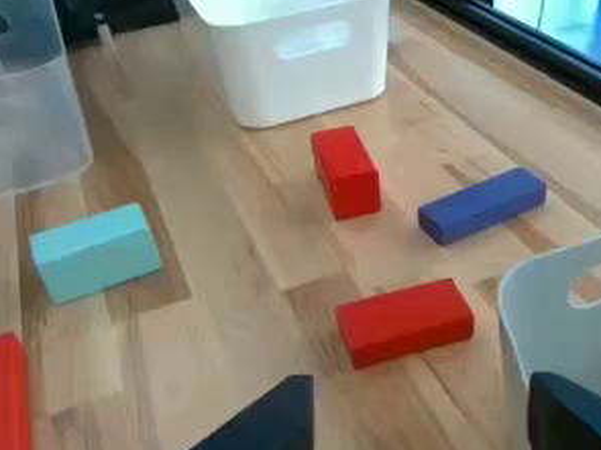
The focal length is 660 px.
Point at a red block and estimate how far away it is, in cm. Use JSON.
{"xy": [416, 318], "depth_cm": 31.0}
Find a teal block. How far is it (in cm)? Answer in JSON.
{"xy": [94, 253], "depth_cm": 35.0}
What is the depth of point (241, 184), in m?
0.44
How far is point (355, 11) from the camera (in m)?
0.46
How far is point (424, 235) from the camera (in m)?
0.38
